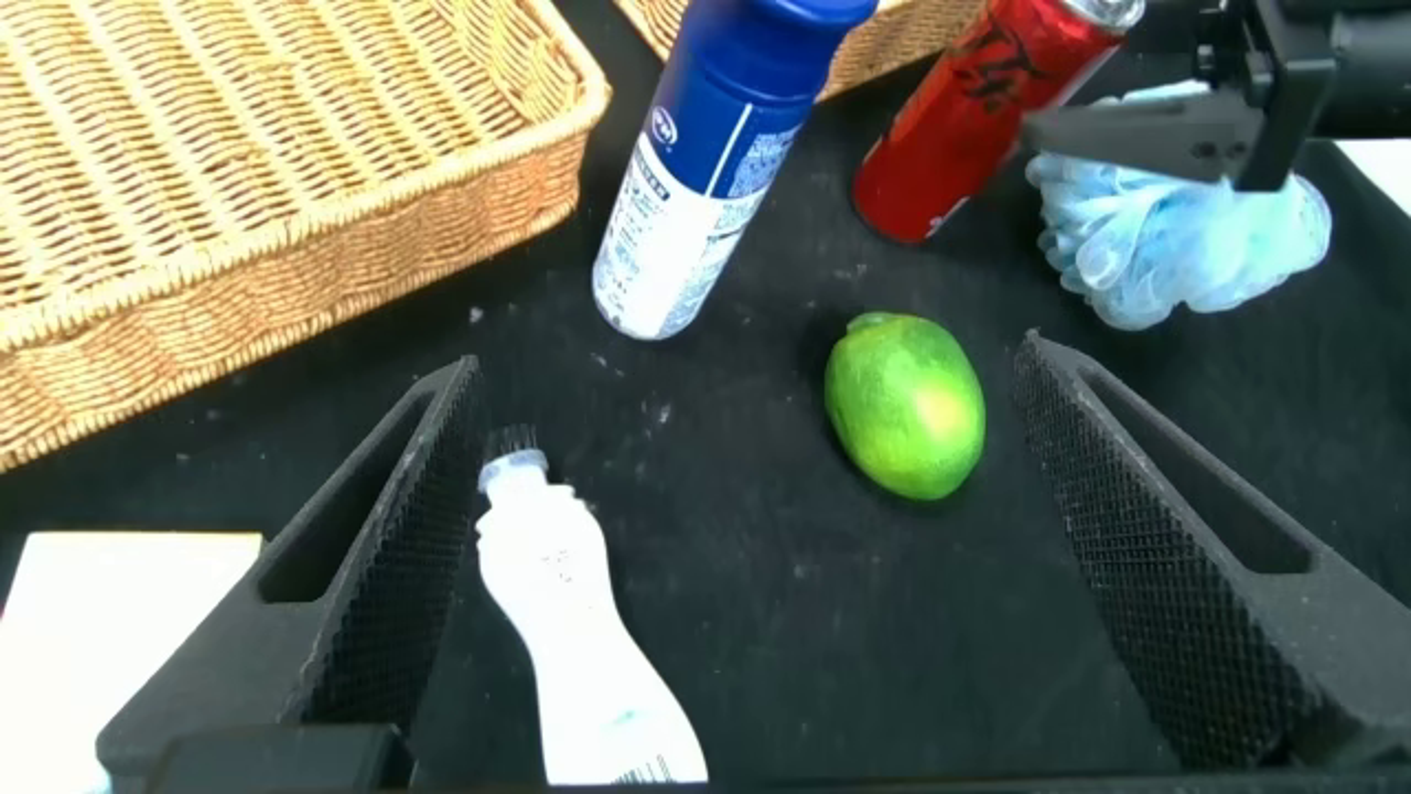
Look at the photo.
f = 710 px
**Question:** If I put my fingers on the right side of the lime near (905, 398), from the camera's view, are they between the lime near (905, 398) and the white bottle near (614, 726)?
**Answer:** no

**Question:** If the arm must grab whichever item is horizontally nearer the left edge of the image, which does it take, the white bottle near (614, 726) or the lime near (905, 398)?
**Answer:** the white bottle

